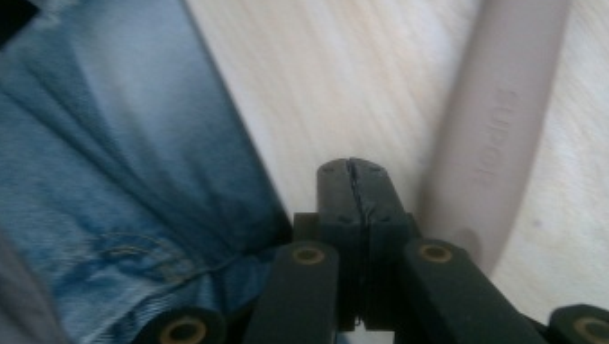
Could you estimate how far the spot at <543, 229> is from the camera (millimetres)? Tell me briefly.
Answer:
The camera sees the spot at <543, 229> at a depth of 107 millimetres.
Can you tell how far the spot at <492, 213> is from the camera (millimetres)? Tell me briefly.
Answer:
Relative to the camera, the spot at <492, 213> sits at a depth of 84 millimetres.
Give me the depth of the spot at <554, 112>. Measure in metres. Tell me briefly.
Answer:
The z-distance from the camera to the spot at <554, 112> is 0.107 metres.
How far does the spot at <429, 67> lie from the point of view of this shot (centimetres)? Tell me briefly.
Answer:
Seen from the camera, the spot at <429, 67> lies at a depth of 11.4 centimetres.
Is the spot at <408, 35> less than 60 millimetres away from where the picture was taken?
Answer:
Nope
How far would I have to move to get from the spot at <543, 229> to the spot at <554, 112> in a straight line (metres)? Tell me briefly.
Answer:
The distance of the spot at <543, 229> from the spot at <554, 112> is about 0.033 metres.
